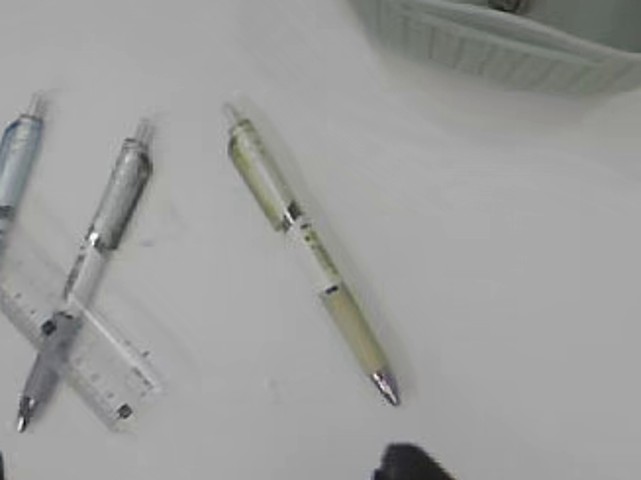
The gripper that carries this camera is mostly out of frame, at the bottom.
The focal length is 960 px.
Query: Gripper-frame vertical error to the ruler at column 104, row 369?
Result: 14.0 centimeters down
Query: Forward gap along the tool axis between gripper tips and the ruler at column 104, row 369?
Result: 27.0 centimeters
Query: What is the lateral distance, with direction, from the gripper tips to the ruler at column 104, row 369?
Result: 3.1 centimeters to the left
